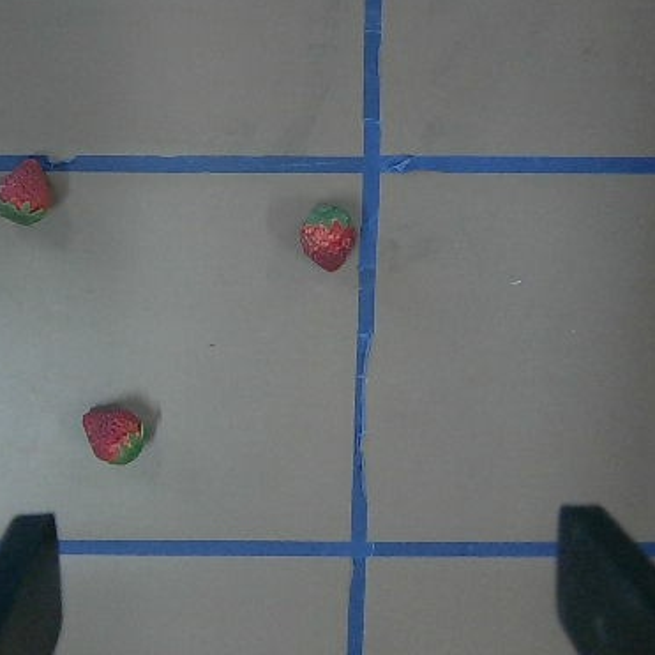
For the arm to point straight at the strawberry at <327, 230>, its up/down shift in the gripper's own frame is 2.9 cm up.
Relative to the gripper, the strawberry at <327, 230> is on the right.
The strawberry at <327, 230> lies ahead of the gripper tips, along the gripper axis, by 29.7 cm.
